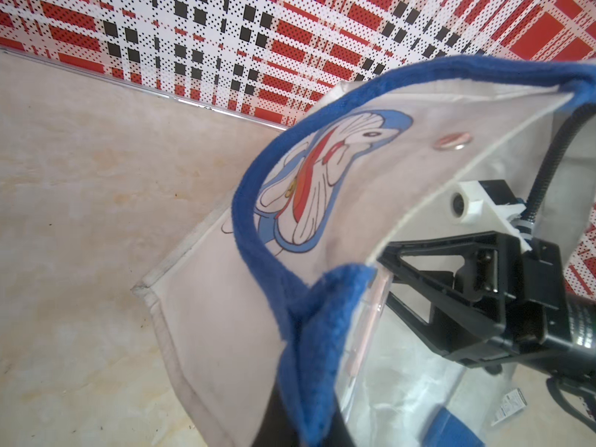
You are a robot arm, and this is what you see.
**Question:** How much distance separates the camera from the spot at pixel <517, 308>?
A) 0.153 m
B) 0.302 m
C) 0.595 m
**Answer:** A)

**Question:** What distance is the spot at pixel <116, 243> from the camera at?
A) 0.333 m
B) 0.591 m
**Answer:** A)

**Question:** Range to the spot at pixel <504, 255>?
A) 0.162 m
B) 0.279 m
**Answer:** A)

